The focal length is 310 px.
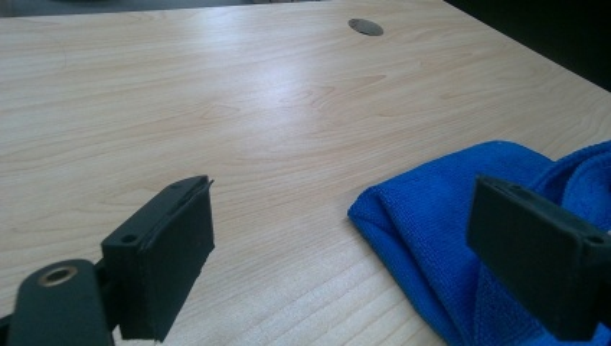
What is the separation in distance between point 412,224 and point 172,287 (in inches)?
5.59

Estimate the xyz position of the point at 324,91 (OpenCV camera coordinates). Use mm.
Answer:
(18, -77, 295)

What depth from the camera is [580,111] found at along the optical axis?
371 millimetres

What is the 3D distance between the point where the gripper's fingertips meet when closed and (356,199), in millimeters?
90

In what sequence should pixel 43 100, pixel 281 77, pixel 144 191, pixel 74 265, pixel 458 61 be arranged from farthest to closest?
pixel 458 61 → pixel 281 77 → pixel 43 100 → pixel 144 191 → pixel 74 265

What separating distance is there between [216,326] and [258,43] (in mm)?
280

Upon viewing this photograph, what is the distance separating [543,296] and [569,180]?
12.1 centimetres

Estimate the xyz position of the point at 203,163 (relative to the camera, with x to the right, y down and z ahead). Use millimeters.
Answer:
(-69, -6, 210)

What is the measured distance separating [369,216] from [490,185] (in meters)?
0.109

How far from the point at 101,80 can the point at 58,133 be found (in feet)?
0.210

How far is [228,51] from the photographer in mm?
310

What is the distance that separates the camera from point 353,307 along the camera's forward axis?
165 millimetres

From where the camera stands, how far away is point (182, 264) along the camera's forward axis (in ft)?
0.252

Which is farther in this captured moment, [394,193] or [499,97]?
[499,97]

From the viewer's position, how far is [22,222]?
0.161 metres

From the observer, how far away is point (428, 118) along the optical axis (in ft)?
0.976

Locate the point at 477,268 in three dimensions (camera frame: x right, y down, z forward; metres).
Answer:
(0.093, 0.052, 0.169)

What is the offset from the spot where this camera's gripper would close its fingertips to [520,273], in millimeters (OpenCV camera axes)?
(43, 17, -38)

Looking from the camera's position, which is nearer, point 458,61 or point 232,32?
point 232,32

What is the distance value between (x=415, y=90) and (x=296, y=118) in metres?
0.148

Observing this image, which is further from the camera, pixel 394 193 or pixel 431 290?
pixel 394 193

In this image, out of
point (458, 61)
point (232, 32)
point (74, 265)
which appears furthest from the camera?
point (458, 61)

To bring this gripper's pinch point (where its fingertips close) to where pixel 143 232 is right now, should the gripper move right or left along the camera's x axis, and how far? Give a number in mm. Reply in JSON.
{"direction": "left", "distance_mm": 43}

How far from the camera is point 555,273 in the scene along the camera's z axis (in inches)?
2.60

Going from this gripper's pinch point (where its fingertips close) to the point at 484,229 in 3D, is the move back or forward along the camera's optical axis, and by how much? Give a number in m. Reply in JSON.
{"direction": "back", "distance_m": 0.025}

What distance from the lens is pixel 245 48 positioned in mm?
320

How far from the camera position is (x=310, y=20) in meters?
0.396
